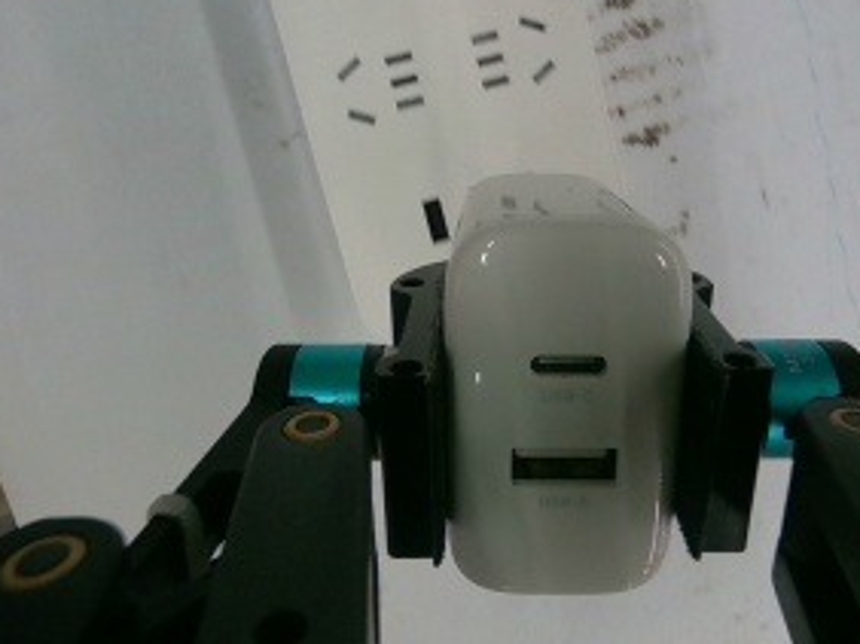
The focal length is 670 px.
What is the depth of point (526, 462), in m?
0.087
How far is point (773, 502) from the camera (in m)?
0.245
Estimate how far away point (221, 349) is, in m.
0.220
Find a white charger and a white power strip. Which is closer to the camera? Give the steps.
White charger: pixel (568, 285), depth ~ 8.2 cm
White power strip: pixel (437, 38), depth ~ 18.7 cm
Compare the depths: 8.2 < 18.7
Closer to the camera: white charger
